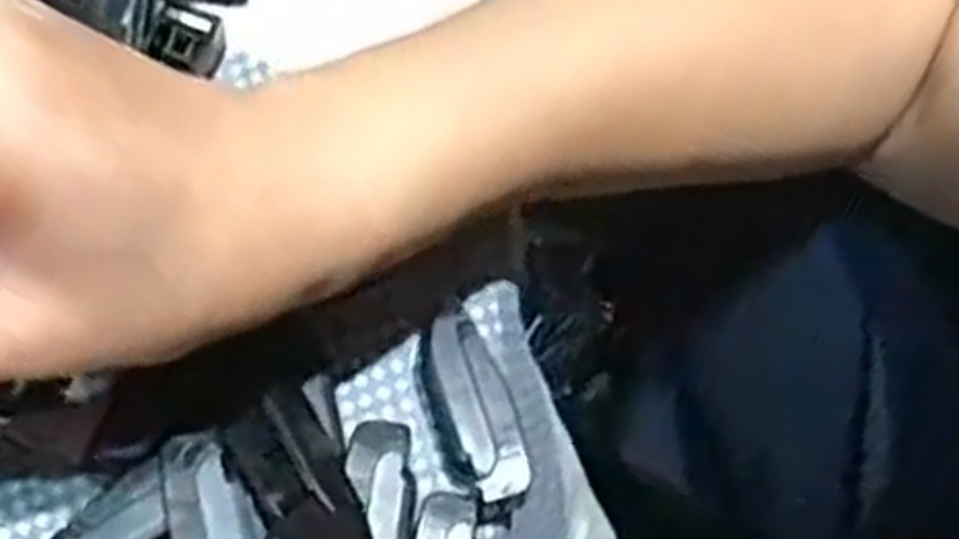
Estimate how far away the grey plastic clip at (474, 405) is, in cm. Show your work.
Edge pixels: (437, 318), (512, 515)
True span ≈ 5.2 cm
Apparent span = √((512 − 437)² + (515 − 318)²) = 211 px
Focal length ≈ 1270 px
Depth = focal length × true span ÷ apparent span = 1270 × 5.2 ÷ 211 = 31.3 cm
